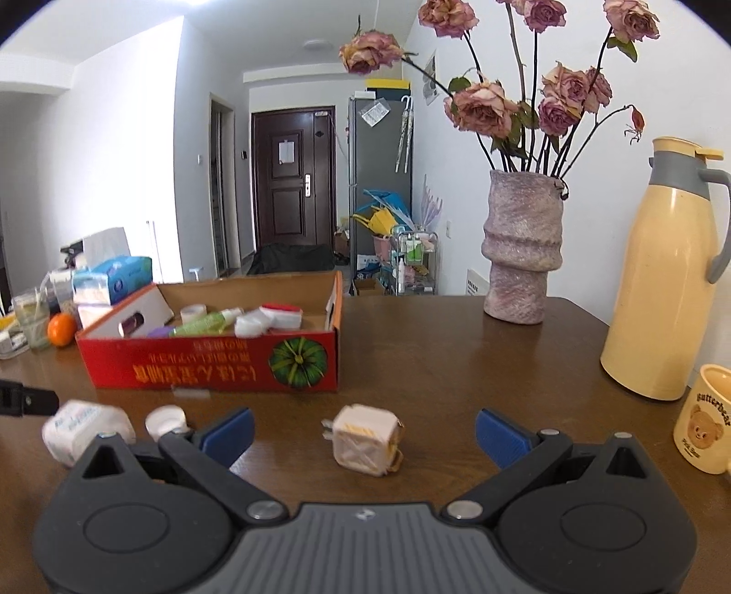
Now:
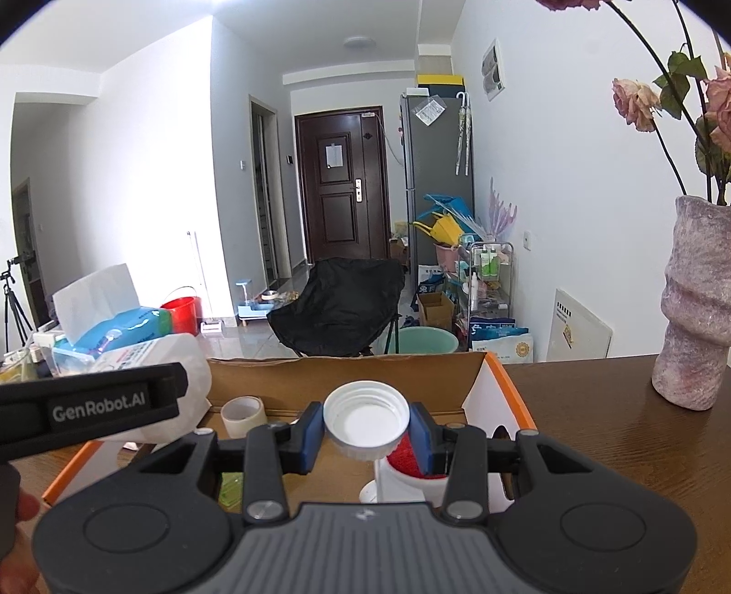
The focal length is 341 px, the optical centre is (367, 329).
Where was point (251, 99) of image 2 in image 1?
[212, 96]
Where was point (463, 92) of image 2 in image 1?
[407, 96]
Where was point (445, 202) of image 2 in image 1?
[382, 197]
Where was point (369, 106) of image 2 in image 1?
[323, 106]
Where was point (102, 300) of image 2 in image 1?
[108, 247]
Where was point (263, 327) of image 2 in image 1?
hidden
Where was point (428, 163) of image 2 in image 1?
[370, 161]
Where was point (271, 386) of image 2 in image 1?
[212, 297]
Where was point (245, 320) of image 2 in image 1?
hidden
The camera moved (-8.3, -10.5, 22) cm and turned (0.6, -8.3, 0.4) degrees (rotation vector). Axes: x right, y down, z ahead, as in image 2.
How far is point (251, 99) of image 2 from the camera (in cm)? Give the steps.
Same point in image 1: (212, 96)
Lens distortion: too large to triangulate
Depth by eye ≈ 267.4 cm
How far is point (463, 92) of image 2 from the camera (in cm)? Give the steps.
Same point in image 1: (407, 96)
Lens distortion: too large to triangulate
Depth by eye ≈ 221.1 cm
